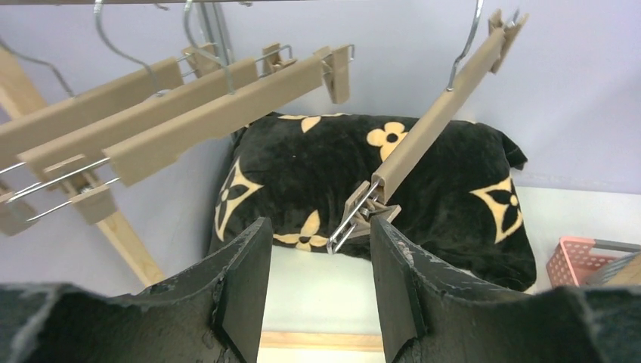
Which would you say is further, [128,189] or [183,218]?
[183,218]

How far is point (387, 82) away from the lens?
71.0 cm

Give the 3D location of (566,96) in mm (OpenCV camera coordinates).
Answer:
(509, -182, 683)

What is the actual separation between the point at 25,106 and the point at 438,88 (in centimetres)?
67.2

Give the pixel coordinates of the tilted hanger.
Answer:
[427, 132]

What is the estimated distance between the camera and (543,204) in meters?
0.783

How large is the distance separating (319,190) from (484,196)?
0.971ft

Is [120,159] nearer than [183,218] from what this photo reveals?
Yes

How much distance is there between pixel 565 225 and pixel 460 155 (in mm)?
350

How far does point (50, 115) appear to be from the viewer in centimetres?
22.2

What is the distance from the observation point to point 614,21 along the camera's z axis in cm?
57.9

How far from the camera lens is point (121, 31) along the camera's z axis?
0.423 m

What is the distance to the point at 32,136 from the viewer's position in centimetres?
21.8

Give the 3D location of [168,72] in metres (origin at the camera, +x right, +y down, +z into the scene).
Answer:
(-0.136, -0.095, 0.281)

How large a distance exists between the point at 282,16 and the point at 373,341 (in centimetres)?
62.8

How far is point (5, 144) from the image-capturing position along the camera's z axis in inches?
8.29

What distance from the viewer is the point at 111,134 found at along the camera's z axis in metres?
0.218
